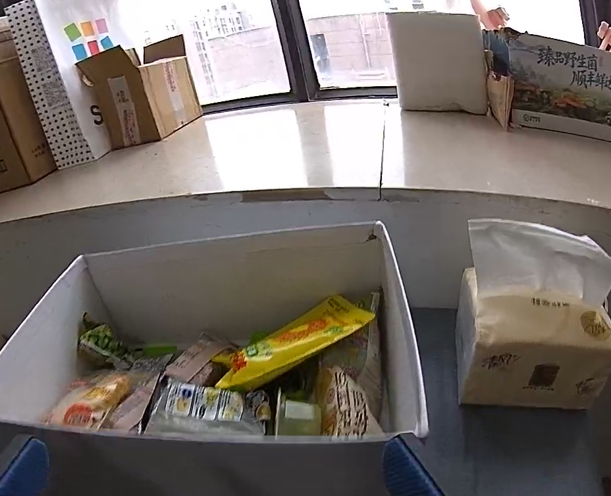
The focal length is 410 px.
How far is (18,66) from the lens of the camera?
2.029 ft

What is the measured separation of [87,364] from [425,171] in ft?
1.284

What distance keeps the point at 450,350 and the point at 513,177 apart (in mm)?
189

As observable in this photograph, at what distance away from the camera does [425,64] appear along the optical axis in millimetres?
626

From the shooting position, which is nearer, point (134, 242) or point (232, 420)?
point (232, 420)

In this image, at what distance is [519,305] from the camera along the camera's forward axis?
0.280 meters

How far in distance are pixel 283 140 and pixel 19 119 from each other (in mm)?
540

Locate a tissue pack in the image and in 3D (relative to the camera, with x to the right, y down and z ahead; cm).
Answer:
[538,341], at (17.4, 5.7, 25.6)

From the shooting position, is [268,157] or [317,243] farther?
[268,157]

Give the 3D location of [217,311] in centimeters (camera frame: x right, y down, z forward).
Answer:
(-8.3, 6.0, 37.4)

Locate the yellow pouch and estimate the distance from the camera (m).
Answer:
(301,338), 0.291 m

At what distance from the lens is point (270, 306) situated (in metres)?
0.368

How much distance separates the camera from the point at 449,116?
2.072ft

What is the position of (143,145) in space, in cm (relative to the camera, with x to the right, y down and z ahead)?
(-30.6, -21.2, 73.7)

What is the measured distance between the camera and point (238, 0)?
809 millimetres

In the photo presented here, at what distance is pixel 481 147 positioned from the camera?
1.561 ft

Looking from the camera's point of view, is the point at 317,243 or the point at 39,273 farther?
the point at 39,273

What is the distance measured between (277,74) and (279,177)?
565mm

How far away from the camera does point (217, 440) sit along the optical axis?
6.41 inches
